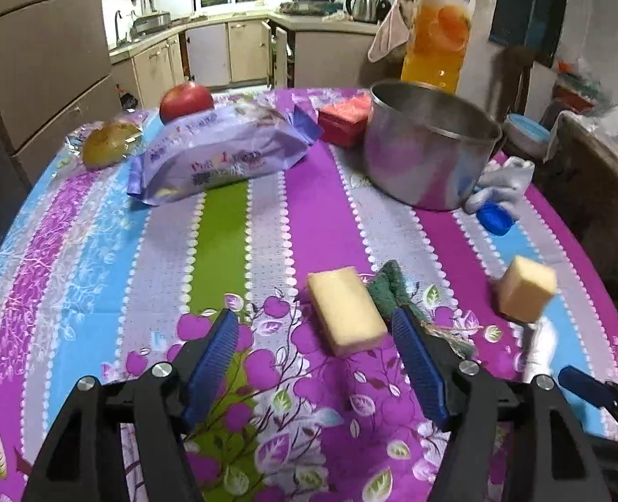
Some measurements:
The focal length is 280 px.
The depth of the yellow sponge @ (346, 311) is 16.3 centimetres.
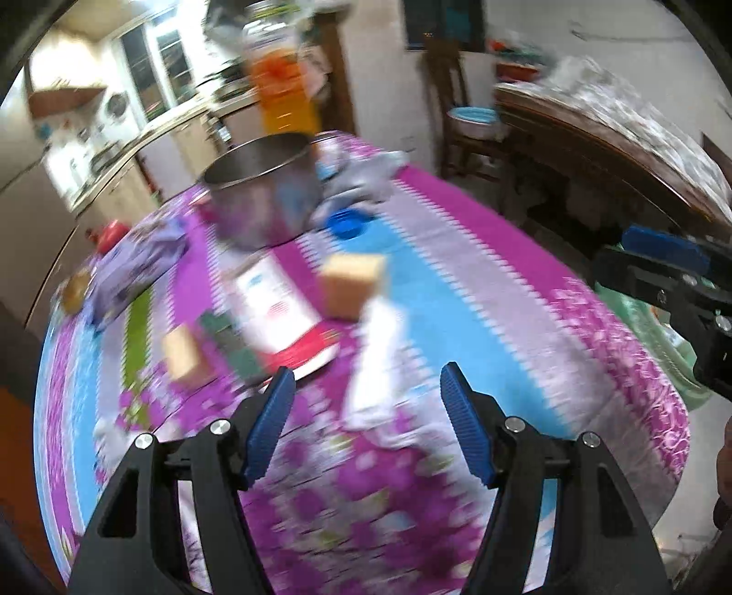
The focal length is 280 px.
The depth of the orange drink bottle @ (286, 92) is 31.1 centimetres.
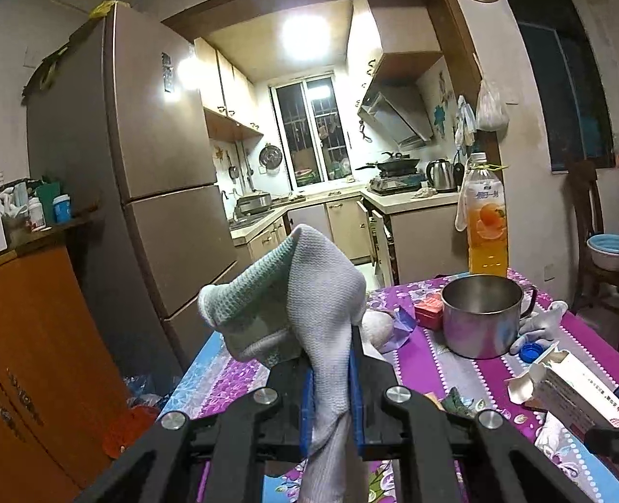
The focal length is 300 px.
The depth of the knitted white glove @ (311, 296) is 9.7 centimetres.
